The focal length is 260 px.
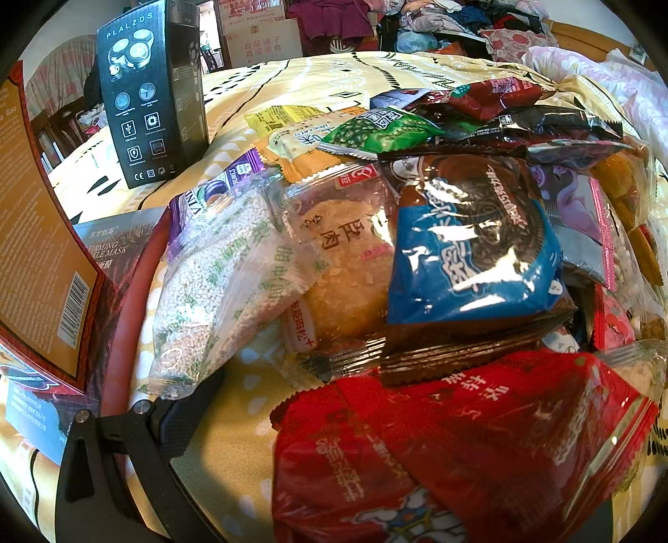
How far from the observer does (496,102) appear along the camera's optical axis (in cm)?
10.4

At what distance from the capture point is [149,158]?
17.2 cm

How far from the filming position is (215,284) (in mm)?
79

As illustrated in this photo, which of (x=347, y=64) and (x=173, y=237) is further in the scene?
(x=347, y=64)

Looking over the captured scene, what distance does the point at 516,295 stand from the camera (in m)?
0.060

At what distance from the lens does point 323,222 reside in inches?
3.57

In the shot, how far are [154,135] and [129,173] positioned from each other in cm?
4.9

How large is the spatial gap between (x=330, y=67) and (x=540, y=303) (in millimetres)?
681

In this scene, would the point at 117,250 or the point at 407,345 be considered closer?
the point at 407,345

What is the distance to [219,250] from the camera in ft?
0.279

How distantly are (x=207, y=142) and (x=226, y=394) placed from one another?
249 mm

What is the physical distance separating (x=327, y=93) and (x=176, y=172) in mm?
254

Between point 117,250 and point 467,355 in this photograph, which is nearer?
point 467,355

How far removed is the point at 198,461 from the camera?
65 millimetres

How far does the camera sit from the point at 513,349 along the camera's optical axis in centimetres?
6.4

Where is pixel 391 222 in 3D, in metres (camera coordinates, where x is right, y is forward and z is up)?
(0.020, 0.085, 0.019)

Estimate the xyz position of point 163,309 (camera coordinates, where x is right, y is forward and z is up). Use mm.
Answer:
(-64, 82, -12)

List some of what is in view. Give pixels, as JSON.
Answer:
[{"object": "red snack packet", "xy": [459, 451]}]
